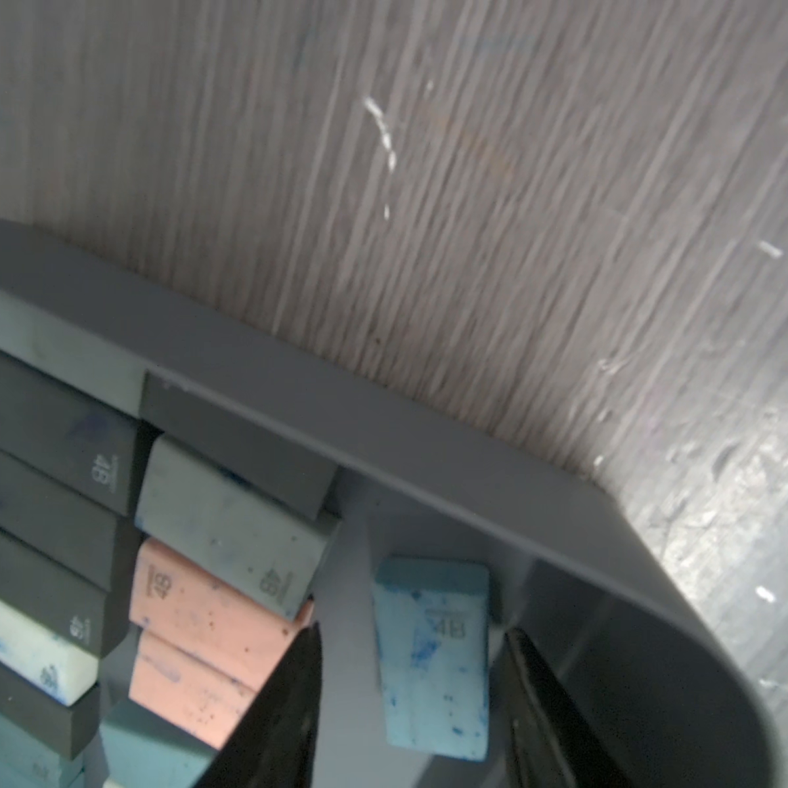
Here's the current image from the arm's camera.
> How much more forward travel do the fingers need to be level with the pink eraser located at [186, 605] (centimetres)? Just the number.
1.5
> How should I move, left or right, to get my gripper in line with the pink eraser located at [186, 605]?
left
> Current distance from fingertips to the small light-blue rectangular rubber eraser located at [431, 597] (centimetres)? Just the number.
1.0
